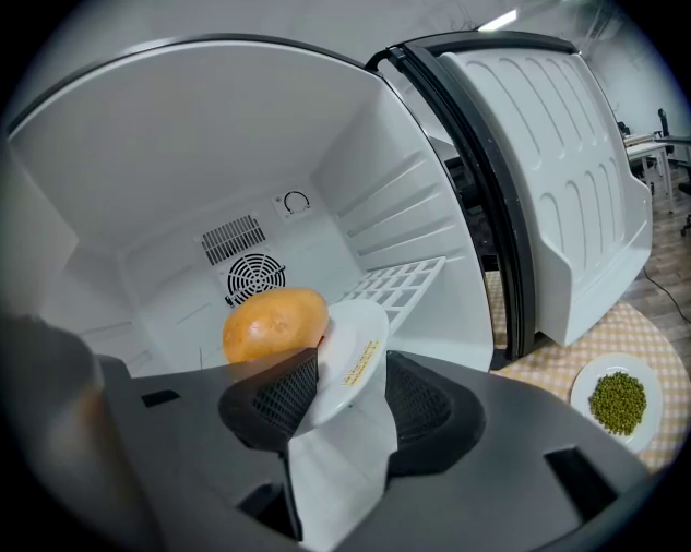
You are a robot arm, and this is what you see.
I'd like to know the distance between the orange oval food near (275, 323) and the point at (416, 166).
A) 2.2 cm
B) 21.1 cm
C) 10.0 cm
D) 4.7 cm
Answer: B) 21.1 cm
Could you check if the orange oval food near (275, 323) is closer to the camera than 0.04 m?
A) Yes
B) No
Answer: B) No
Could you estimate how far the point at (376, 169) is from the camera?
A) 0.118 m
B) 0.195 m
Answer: B) 0.195 m
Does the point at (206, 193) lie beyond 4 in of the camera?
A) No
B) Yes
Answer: B) Yes
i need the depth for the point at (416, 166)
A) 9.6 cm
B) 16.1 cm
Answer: B) 16.1 cm
